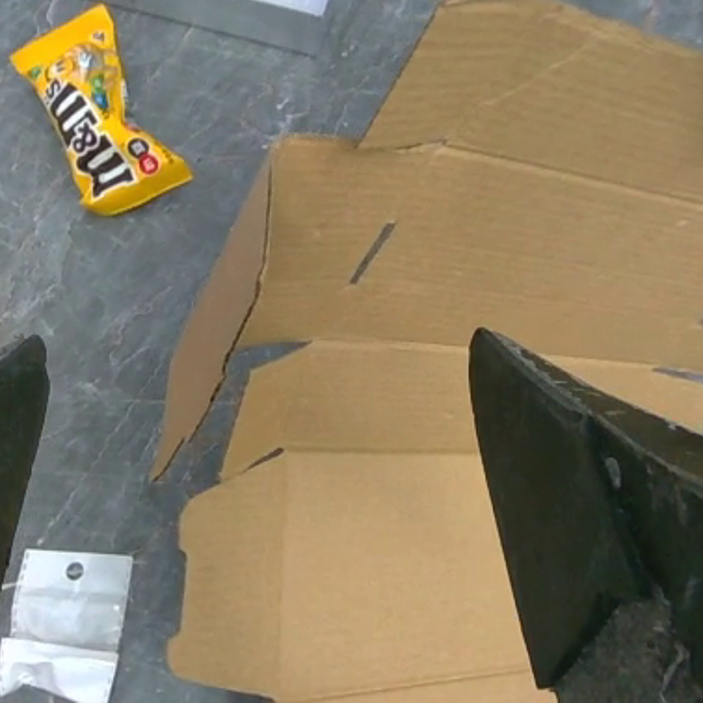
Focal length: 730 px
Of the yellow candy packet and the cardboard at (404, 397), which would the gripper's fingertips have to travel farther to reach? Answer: the yellow candy packet
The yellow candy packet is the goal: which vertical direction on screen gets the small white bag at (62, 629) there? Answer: up
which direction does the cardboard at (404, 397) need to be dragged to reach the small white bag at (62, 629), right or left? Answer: left
